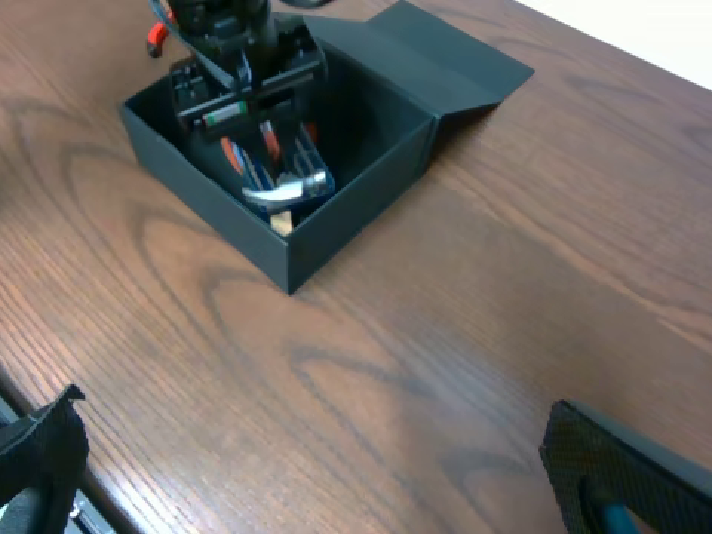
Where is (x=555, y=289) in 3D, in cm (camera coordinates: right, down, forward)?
(17.1, 2.0, 43.3)

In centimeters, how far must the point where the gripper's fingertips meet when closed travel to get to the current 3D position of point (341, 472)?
26.1

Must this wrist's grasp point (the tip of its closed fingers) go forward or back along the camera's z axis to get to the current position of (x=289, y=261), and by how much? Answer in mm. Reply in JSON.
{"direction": "forward", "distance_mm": 258}

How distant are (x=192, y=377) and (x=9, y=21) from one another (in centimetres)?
50.4

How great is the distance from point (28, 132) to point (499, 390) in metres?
0.49

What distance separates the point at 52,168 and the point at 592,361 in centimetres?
50.6

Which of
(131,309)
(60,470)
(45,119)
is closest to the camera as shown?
(60,470)

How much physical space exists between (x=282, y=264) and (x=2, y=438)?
0.29 metres

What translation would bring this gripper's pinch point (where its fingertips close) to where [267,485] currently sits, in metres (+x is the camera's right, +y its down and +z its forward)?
(-0.051, 0.114, 0.227)

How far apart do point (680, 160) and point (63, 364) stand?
0.62 meters

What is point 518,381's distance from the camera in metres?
0.38

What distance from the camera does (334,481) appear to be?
329mm

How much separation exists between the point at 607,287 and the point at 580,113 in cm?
22.5

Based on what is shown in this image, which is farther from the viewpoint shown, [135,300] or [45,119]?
[45,119]

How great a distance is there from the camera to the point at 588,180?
0.51m

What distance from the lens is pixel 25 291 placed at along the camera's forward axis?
365 millimetres

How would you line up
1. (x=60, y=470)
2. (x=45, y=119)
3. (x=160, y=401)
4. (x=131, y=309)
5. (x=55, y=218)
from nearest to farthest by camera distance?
(x=60, y=470)
(x=160, y=401)
(x=131, y=309)
(x=55, y=218)
(x=45, y=119)

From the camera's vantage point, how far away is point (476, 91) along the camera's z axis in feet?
1.80

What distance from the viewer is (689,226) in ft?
1.61

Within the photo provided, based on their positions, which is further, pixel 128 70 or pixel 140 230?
pixel 128 70

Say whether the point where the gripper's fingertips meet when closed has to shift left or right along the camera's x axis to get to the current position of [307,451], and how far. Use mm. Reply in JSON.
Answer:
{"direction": "left", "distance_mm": 25}

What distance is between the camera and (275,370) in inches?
14.24

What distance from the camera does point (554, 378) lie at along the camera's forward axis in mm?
390

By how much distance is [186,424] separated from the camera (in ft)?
1.09

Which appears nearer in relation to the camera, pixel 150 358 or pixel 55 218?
pixel 150 358

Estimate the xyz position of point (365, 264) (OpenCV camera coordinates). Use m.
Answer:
(0.007, -0.002, 0.421)

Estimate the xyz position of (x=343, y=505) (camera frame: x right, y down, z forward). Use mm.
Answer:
(-9, 159, 322)
